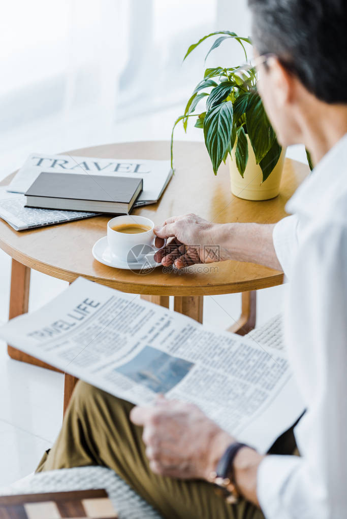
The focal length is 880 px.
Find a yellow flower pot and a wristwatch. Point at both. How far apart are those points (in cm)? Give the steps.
Yellow flower pot: pixel (255, 178), depth ≈ 183.9 cm
Wristwatch: pixel (227, 474), depth ≈ 122.9 cm
Gap in the image plane ≈ 48.1 cm
Depth gap = 183.9 − 122.9 = 61.0 cm
Distance = √(gap in the image plane² + depth gap²) = √(48.1² + 61.0²) = 77.7 cm
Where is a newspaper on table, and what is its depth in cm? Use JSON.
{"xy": [97, 167], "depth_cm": 196.9}
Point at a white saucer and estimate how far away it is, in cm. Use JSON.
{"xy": [119, 263], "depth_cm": 162.2}
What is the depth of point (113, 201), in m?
1.771
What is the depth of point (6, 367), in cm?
221.1
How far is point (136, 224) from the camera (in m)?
1.675
